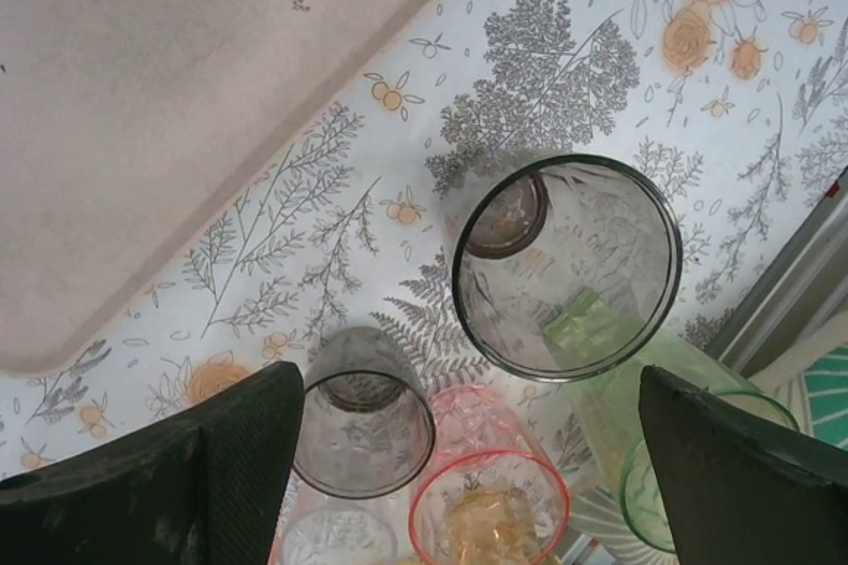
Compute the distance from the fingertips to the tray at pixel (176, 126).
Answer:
It's 227 mm.
